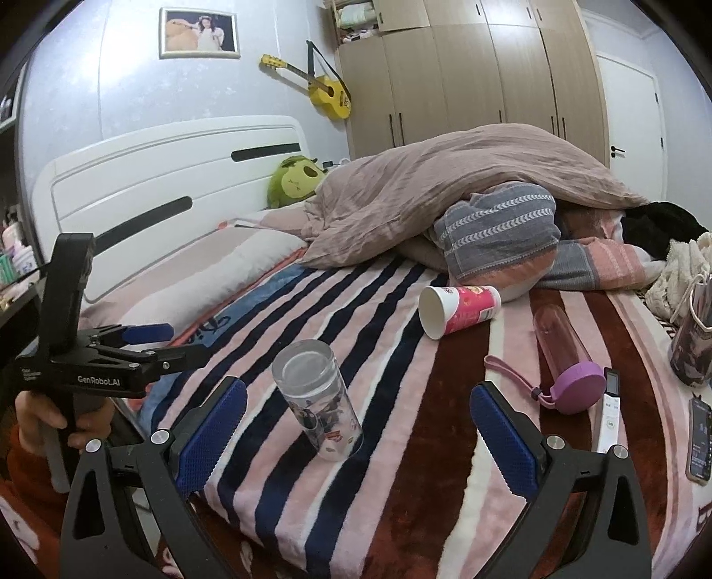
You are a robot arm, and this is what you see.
What's the camera depth reading for the surface at <444, 274>? Give it in inches. 24.9in
State how much farther from the camera the surface at <156, 197> is than the surface at <392, 473>. Give it in inches. 19.4in
Estimate the camera's range to the surface at <474, 85>. Give it in inches. 55.0in
Give the depth of the surface at <467, 495> relative to the camera. Give it in inches. 7.8in
Which of the surface at <233, 91> and the surface at <383, 467> is at the front, depth-wise? the surface at <383, 467>
